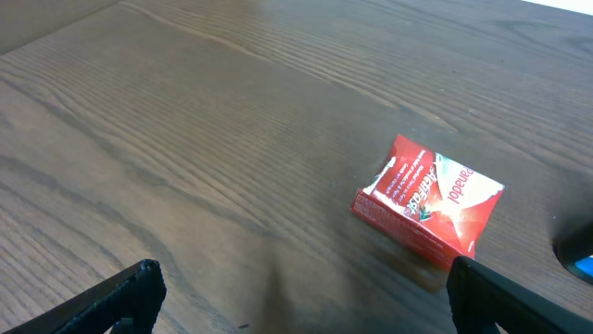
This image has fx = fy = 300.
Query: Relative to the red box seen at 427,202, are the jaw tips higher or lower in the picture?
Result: lower
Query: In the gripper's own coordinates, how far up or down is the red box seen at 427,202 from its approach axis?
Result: down 3.8 cm
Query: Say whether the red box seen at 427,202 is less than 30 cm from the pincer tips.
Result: yes
